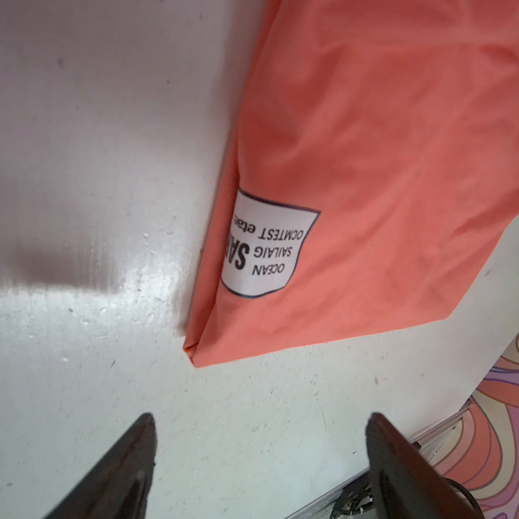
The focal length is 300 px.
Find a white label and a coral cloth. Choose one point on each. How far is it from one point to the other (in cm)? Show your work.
White label: pixel (269, 229), depth ≈ 10.9 cm
Coral cloth: pixel (417, 110), depth ≈ 12.3 cm
Gap in the image plane ≈ 7.7 cm
Depth gap = 12.3 - 10.9 = 1.4 cm
Total distance = √(gap in the image plane² + depth gap²) = √(7.7² + 1.4²) = 7.8 cm
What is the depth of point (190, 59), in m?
0.087
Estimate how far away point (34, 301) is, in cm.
9.8
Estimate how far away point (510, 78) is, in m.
0.145
